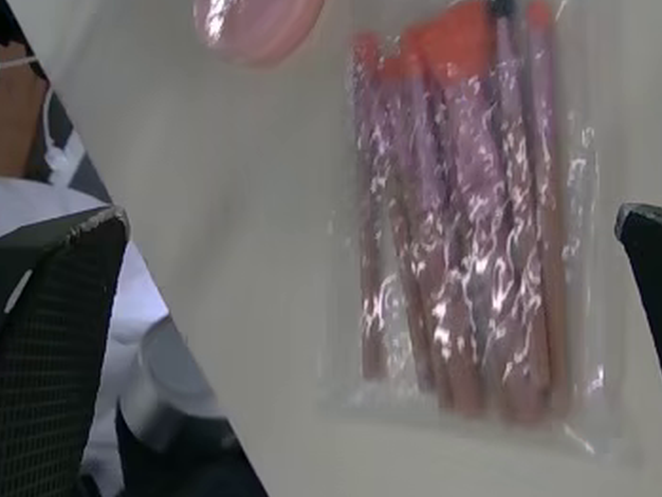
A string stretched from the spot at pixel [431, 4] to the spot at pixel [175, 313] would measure 13.6 centimeters.
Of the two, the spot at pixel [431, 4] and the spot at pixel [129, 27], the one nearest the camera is the spot at pixel [431, 4].
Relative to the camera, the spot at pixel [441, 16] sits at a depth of 20.8 centimeters.
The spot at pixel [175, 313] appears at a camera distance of 26.6 centimeters.
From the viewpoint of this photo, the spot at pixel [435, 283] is 19.9 centimeters away.
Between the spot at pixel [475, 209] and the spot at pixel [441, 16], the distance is 5.8 centimeters.
